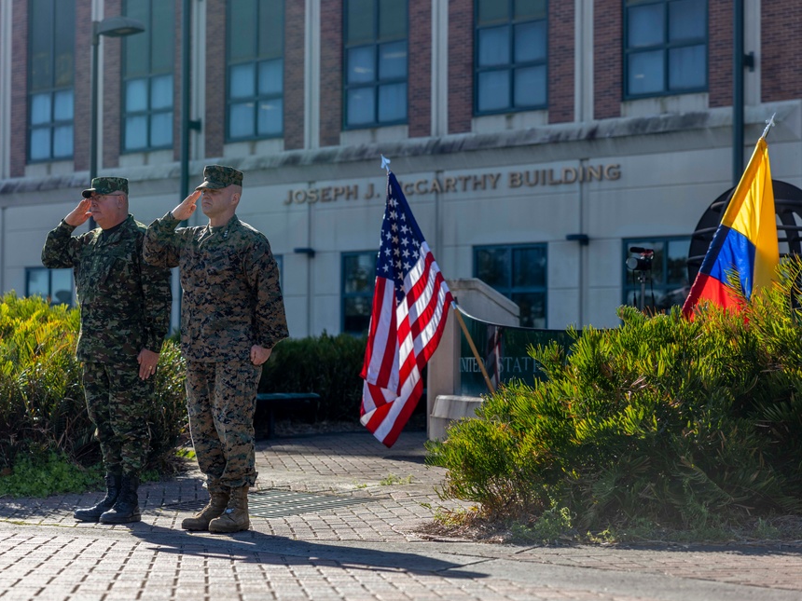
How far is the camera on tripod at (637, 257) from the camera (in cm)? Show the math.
Opposite edges: (625, 260), (652, 260)
Real span ≈ 29.4 cm
Apparent span = 652 - 625 = 27 px
Focal length ≈ 1260 px
Depth = focal length · real span / apparent span = 1260 · 29.4 / 27 = 1372.0 cm
